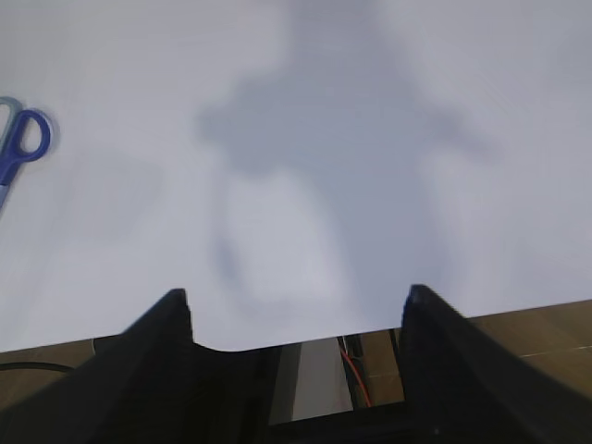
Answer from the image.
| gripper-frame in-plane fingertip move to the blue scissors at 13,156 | left: 18.4 cm and down: 2.4 cm |
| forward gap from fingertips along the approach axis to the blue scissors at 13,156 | 19.7 cm |
